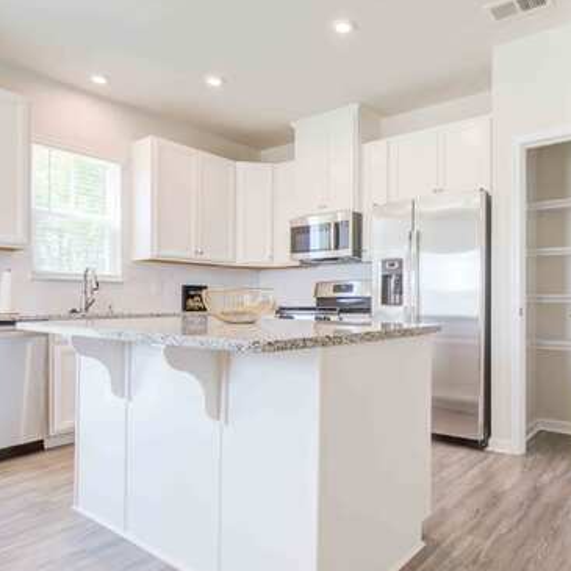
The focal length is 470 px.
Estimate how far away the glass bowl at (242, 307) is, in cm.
192.3
